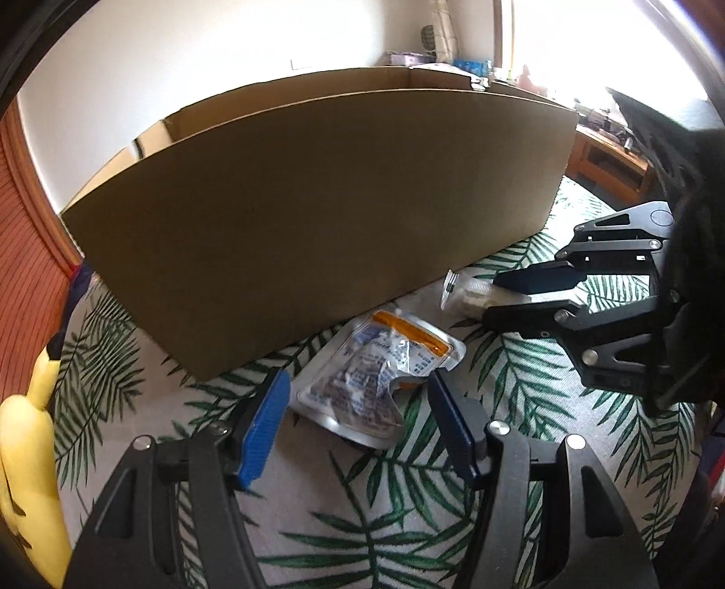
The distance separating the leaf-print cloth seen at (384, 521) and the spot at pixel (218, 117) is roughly 34.8 cm.
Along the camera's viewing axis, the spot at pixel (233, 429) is 7.2 cm out.
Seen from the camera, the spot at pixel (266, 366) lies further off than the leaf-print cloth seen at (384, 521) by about 5.4 cm.
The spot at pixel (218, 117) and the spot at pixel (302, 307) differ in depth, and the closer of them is the spot at pixel (302, 307).
